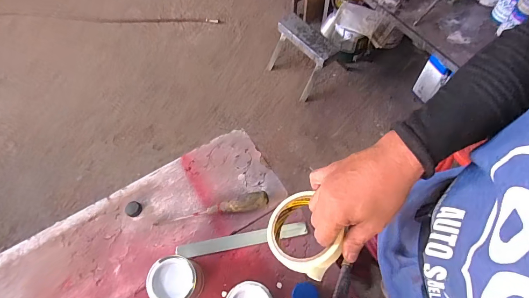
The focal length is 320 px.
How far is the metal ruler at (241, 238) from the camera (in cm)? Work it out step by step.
Edges: (175, 254), (307, 227)
True size ≈ 24.8 cm
Size in pixels = √((307 - 175)² + (254 - 227)²) = 135 px
Distance = focal length × true size / size in pixels = 320 × 24.8 / 135 = 58.8 cm
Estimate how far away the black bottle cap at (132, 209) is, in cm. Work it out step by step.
Edges: (124, 208), (142, 208)
True size ≈ 3.6 cm
Size in pixels = 142 - 124 = 18 px
Distance = focal length × true size / size in pixels = 320 × 3.6 / 18 = 64.0 cm
